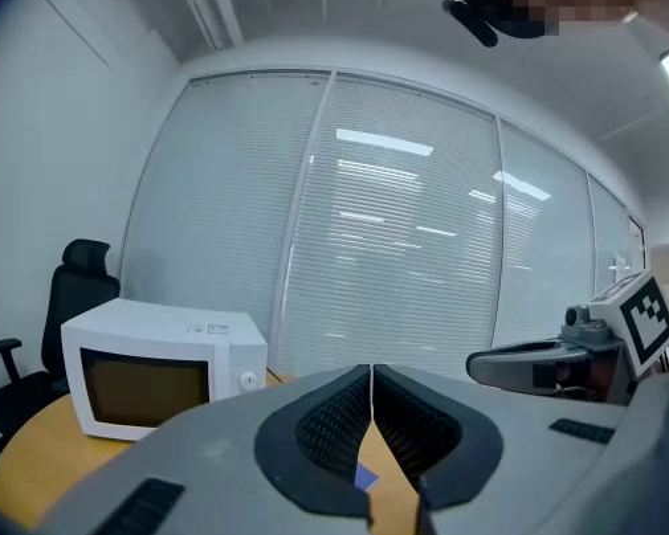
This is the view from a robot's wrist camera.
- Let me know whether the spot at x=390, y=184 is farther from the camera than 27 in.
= yes
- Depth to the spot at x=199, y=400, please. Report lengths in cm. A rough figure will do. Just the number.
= 33
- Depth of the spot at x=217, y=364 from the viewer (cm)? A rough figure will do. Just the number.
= 35
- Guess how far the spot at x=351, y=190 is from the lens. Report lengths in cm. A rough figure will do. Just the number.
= 90
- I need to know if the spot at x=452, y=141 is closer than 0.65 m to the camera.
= no
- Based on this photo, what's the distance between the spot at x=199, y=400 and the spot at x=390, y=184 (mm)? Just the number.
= 1025
